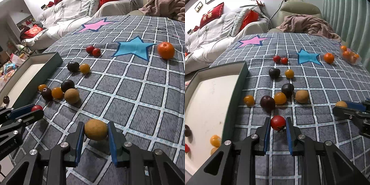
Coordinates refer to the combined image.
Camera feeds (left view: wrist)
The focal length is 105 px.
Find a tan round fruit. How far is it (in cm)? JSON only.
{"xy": [96, 129], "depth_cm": 10.3}
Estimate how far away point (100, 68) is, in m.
0.21
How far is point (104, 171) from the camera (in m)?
0.10
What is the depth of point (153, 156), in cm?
6.1
